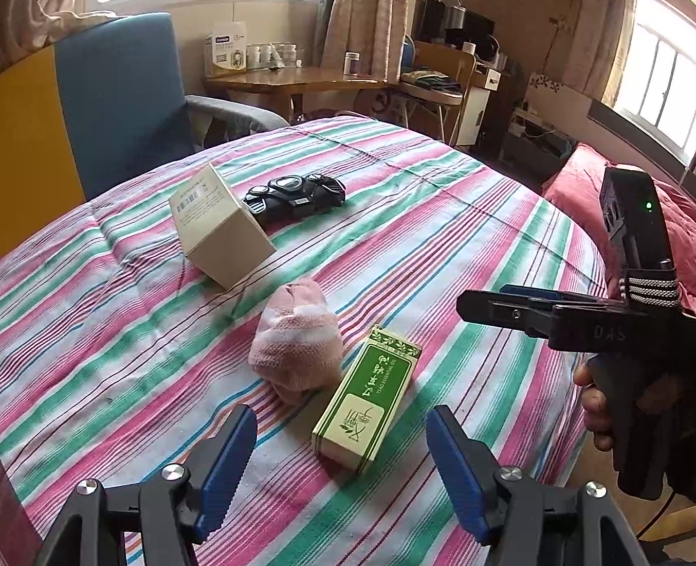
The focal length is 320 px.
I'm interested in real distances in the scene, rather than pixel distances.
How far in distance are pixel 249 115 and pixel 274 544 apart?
72.3 cm

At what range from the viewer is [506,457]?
147mm

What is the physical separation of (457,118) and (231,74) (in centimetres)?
136.4

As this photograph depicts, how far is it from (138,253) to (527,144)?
8.235 ft

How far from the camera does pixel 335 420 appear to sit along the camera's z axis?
13.2cm

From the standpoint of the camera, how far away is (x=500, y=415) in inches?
6.60

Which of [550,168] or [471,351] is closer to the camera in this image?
[471,351]

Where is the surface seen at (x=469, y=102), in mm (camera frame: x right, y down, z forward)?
(787, -1205, 1725)

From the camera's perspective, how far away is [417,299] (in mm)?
235

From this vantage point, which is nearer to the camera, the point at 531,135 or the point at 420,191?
the point at 420,191

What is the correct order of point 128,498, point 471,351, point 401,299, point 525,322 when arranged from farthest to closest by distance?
1. point 401,299
2. point 471,351
3. point 525,322
4. point 128,498

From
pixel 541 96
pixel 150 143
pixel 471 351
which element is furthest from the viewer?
pixel 541 96

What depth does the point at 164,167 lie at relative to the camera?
14.71 inches

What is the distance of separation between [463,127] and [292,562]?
225.6 centimetres

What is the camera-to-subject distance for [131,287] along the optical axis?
21.8cm

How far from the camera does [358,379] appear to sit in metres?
0.147

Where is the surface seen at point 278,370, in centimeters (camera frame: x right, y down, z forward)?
(-3.4, 4.3, 14.9)

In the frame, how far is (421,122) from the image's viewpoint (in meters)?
1.752

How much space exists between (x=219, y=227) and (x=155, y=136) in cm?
81.3

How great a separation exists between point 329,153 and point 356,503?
42.7 centimetres

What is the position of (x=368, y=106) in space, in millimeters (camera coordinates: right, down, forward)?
(85, -711, 1128)

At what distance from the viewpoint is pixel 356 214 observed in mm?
316

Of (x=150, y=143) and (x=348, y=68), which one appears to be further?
(x=348, y=68)
